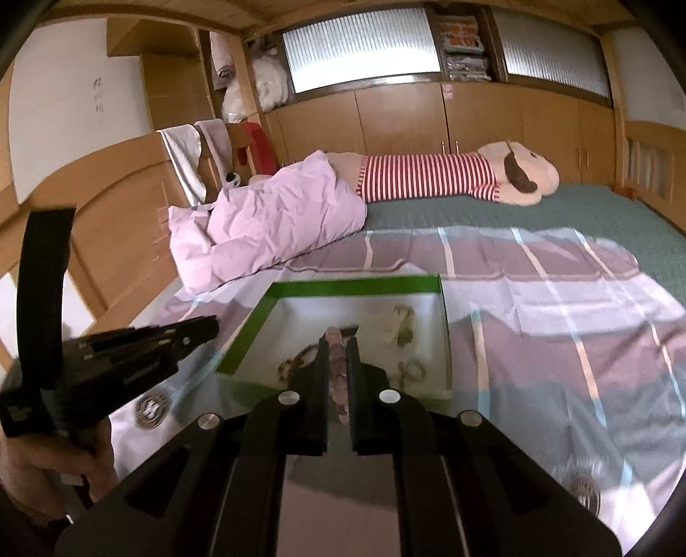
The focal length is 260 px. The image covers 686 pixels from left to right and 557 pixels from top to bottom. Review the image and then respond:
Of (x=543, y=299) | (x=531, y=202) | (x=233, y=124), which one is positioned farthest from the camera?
(x=233, y=124)

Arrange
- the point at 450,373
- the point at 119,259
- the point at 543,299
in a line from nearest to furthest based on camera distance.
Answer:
the point at 450,373 → the point at 543,299 → the point at 119,259

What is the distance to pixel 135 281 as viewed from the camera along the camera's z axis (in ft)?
1.754

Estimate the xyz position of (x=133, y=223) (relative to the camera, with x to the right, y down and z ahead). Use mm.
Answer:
(-538, -147, 529)

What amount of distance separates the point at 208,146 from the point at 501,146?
1.087m

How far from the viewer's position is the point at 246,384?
0.896 feet

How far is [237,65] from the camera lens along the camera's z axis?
0.888m

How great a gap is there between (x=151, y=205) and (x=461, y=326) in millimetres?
791

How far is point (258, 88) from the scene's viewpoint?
0.974 metres

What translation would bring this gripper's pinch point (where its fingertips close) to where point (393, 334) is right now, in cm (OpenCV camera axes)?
(6.8, 3.4, 19.6)

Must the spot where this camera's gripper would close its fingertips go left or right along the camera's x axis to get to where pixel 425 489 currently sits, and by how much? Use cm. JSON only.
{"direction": "right", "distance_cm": 1.8}

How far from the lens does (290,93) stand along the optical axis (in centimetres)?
105.4

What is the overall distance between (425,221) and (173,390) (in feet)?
2.439

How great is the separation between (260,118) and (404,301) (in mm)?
1136

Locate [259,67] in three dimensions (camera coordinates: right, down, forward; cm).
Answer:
(-38.8, -103.1, 93.4)

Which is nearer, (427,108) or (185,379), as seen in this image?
(185,379)

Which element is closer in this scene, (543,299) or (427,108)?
(543,299)

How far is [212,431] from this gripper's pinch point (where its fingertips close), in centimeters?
7.8

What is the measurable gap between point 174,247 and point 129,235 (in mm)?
140

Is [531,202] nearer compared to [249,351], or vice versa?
[249,351]

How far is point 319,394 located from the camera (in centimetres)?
8.4

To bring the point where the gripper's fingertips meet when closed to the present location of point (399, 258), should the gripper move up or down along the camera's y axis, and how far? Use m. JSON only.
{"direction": "up", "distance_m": 0.084}

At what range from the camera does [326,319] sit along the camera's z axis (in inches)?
17.38

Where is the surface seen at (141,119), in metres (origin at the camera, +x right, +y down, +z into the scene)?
(-1.566, -1.271, 1.357)

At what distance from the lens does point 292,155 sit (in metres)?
1.185

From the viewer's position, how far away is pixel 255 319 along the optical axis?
38.9 cm

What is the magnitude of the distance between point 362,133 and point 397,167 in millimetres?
300
